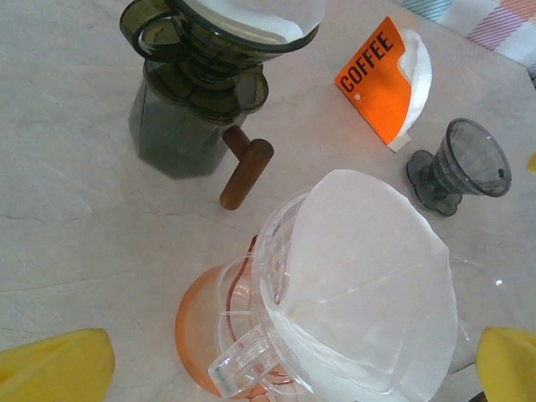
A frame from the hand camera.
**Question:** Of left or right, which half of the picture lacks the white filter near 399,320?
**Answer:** left

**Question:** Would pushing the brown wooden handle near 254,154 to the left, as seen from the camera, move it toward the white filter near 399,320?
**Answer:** no

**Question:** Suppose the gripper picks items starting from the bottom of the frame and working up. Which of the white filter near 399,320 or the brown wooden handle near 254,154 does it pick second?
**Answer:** the brown wooden handle

